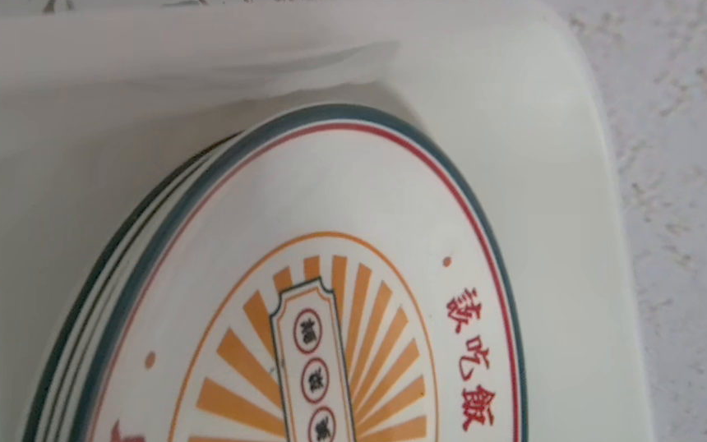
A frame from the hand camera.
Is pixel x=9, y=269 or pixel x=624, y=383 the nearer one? pixel x=9, y=269
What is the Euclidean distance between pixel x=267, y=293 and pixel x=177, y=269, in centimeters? ~3.3 cm
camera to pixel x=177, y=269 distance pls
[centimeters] ~10.9 cm
